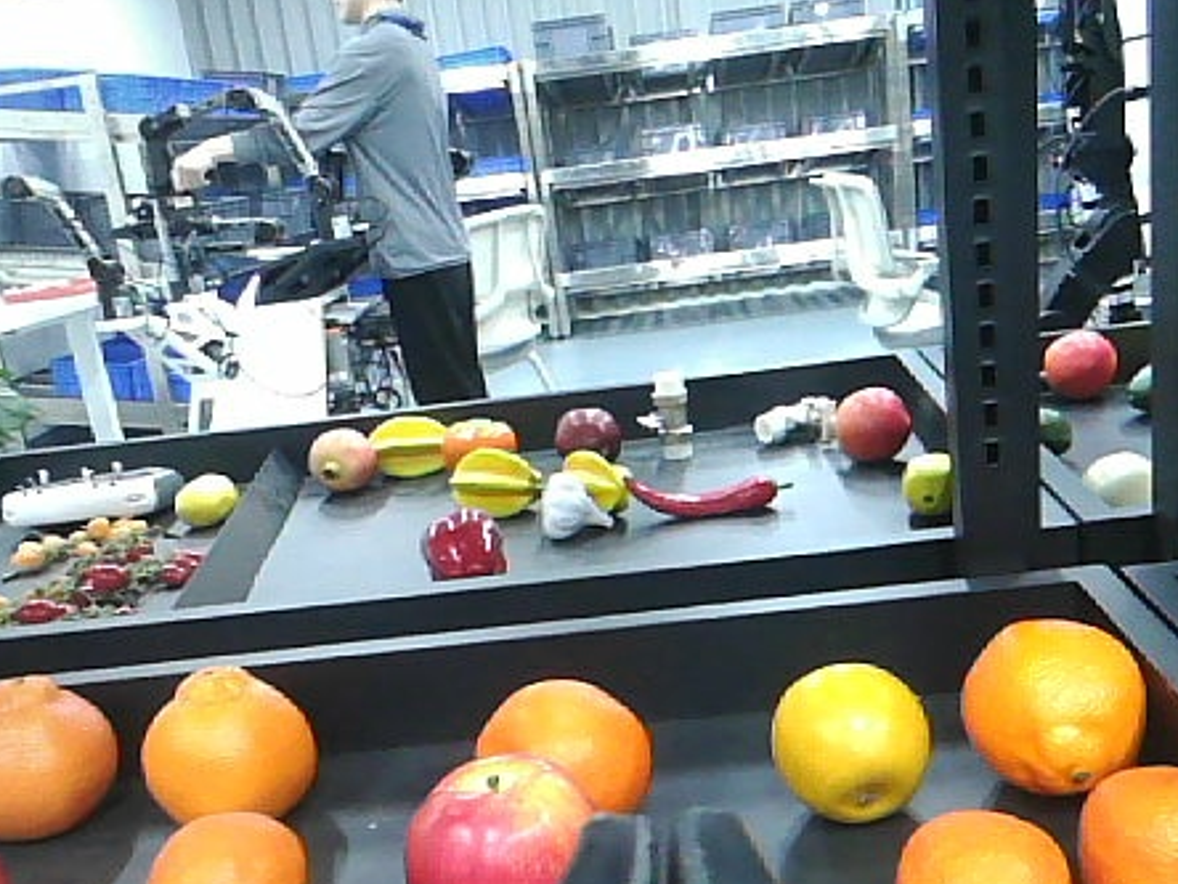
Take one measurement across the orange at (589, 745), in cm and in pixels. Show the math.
Actual size ≈ 9.0 cm
Opposite edges: (499, 703), (651, 774)
Size in pixels = √((651 - 499)² + (774 - 703)²) = 168 px
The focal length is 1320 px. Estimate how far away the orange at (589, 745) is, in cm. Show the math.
Distance from the camera = focal length × actual size / size in pixels = 1320 × 9.0 / 168 = 70.7 cm
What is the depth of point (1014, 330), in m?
0.806
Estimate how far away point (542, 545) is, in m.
1.264
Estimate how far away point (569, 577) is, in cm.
94.8
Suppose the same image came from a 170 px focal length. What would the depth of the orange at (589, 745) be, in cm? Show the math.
Distance from the camera = focal length × actual size / size in pixels = 170 × 9.0 / 168 = 9.1 cm
